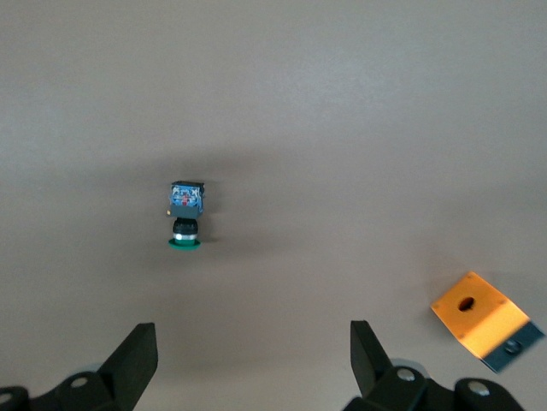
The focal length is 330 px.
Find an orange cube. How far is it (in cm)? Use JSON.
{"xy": [485, 323], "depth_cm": 36.0}
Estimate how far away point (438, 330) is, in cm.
44.6
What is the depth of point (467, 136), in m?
0.38
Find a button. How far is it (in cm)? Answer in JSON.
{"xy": [185, 213], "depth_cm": 38.1}
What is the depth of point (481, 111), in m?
0.38
